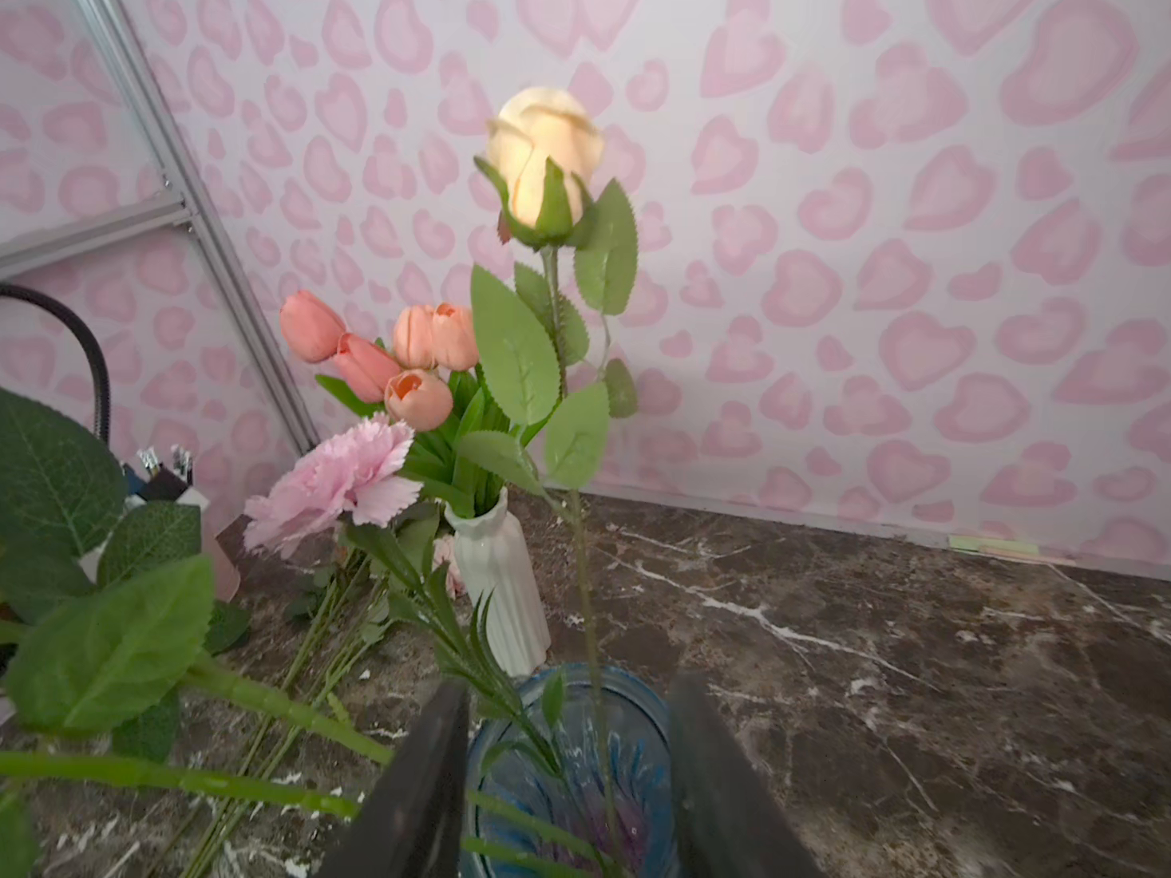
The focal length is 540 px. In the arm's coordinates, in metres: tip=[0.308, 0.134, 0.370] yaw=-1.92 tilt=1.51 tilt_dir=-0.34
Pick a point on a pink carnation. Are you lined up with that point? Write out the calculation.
Pink carnation: at (332, 484)
Spot straight below the gripper: below the picture
Gap right in the picture: about -0.094 m
Gap up in the picture: about 0.103 m
Picture right, in the arm's axes = (cos(yaw), sin(yaw)) = (cos(-1.92), sin(-1.92)) = (-0.342, -0.940)
Picture up, in the arm's axes = (-sin(yaw), cos(yaw)) = (0.940, -0.342)
Move = gap right * picture right + gap up * picture up = -0.094 * (-0.342, -0.940) + 0.103 * (0.940, -0.342) = (0.129, 0.053) m
Target = tip + move = (0.308, 0.134) + (0.129, 0.053) = (0.437, 0.187) m
Length of the move = sqrt(0.129^2 + 0.053^2) = 0.139 m
Lined up (within 0.02 m)? 0.139 >= 0.02, so no
